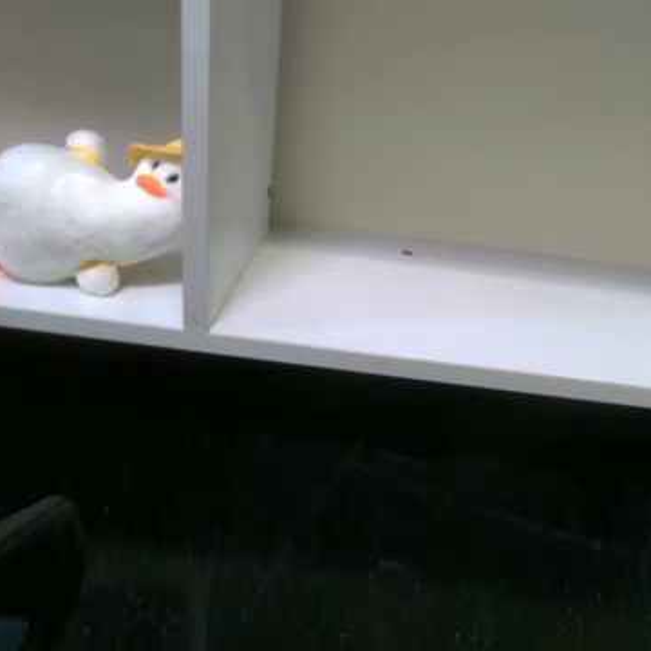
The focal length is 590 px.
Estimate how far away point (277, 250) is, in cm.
43.9
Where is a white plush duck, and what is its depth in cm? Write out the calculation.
Position in the image: (73, 223)
Endpoints: (27, 278), (41, 145)
Apparent span = √((41 - 27)² + (278 - 145)²) = 134 px
Actual span ≈ 7.5 cm
Depth = focal length × actual span / apparent span = 590 × 7.5 / 134 = 33.0 cm
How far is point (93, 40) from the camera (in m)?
0.409
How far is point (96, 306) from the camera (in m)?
0.327
